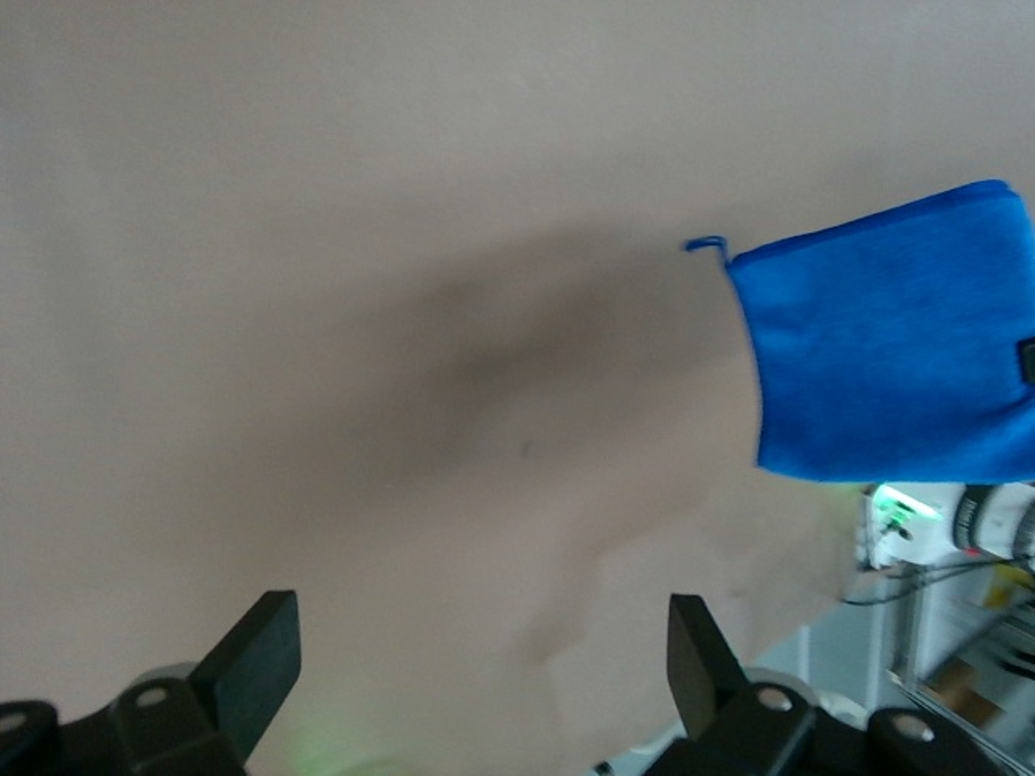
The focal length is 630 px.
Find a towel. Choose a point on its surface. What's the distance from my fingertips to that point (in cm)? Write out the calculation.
Where the fingertips would meet: pixel (483, 631), depth ≈ 16.4 cm
Towel: pixel (890, 340), depth ≈ 40.6 cm
Ahead = object depth − fingertip depth = 40.6 − 16.4 = 24.2 cm
Right of the fingertips ≈ 25.0 cm
Down from the fingertips ≈ -9.8 cm
Total distance = √(ahead² + right² + down²) = √(24.2² + 25.0² + (-9.8)²) = 36.1 cm
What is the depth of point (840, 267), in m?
0.412
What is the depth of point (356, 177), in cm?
50.2
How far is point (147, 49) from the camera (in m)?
0.416
